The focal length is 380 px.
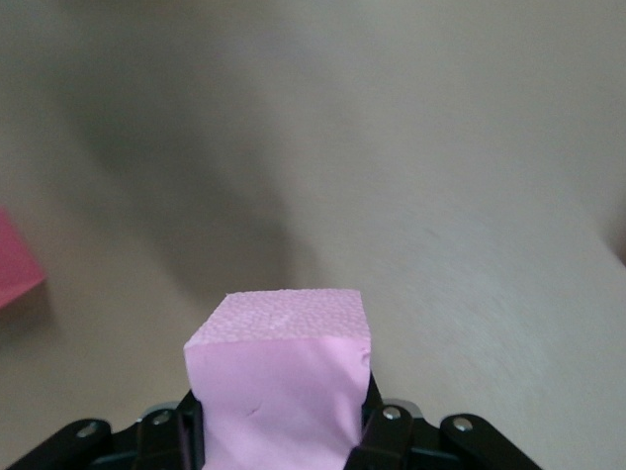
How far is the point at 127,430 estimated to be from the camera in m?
0.114

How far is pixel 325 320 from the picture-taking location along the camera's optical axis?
0.141 m

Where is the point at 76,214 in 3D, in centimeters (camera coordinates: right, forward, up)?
(-16.5, 26.5, 1.4)

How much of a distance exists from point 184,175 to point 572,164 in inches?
10.03

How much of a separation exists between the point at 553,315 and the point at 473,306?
0.054m

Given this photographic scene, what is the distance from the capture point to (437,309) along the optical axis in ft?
0.841

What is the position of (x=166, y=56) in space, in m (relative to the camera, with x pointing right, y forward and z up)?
(-0.097, 0.253, 0.118)

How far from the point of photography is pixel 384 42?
24.5 centimetres

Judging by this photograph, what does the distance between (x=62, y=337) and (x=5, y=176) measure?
120 mm

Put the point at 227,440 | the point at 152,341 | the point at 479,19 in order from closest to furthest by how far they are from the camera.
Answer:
the point at 227,440 < the point at 479,19 < the point at 152,341

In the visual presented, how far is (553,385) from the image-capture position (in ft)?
0.841

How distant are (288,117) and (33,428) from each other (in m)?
0.291

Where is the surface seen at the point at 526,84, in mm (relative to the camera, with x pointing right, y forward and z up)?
(136, 242, 96)

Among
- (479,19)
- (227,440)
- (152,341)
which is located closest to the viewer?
(227,440)

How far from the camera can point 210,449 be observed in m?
0.130

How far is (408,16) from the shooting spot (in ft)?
0.798

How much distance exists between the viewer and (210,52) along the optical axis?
252 mm

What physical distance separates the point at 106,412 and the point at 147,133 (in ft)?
0.662

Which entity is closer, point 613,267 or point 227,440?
point 227,440

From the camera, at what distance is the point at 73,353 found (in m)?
0.273

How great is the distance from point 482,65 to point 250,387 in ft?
0.772

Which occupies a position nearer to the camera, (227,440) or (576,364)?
(227,440)
